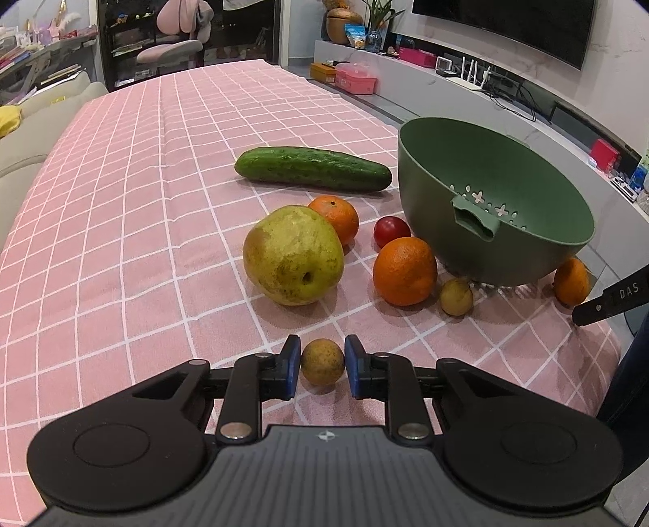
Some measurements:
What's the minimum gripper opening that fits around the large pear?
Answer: Around 58 millimetres across.
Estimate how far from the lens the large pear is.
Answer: 165 millimetres.
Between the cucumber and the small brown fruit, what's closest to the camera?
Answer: The small brown fruit.
